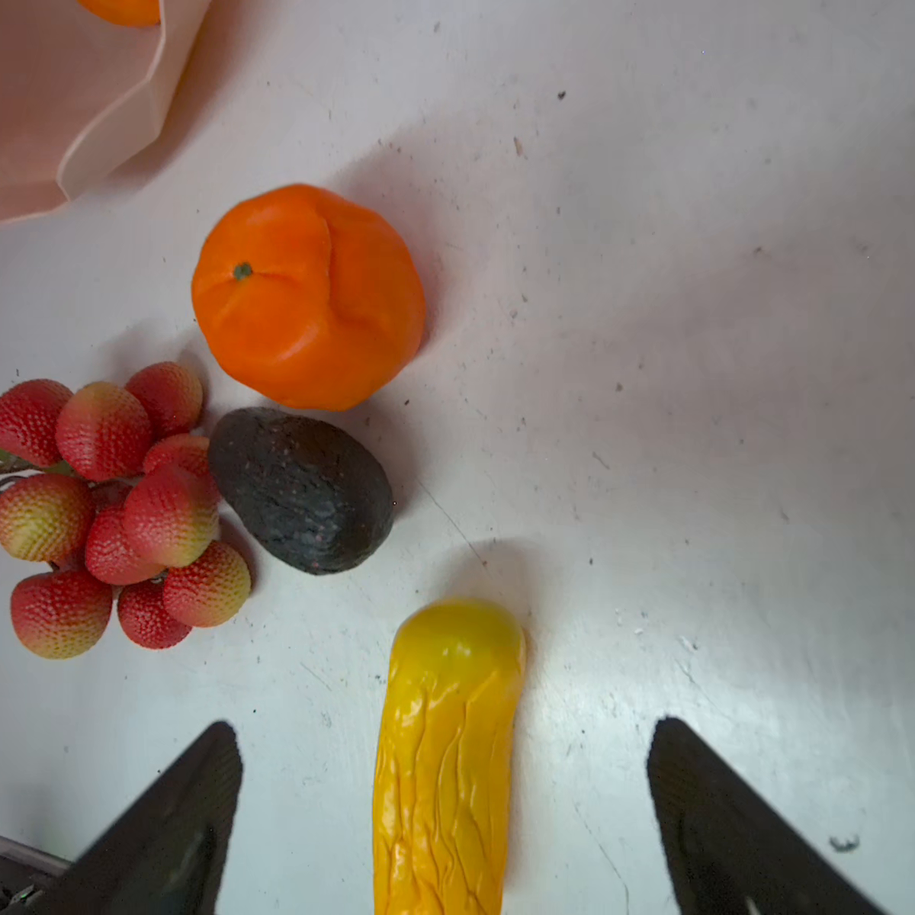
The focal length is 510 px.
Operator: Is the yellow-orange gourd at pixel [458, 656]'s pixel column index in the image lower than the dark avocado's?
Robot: no
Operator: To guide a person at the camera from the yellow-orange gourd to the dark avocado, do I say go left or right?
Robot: left
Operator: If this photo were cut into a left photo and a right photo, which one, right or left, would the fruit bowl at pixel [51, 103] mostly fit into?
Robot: left
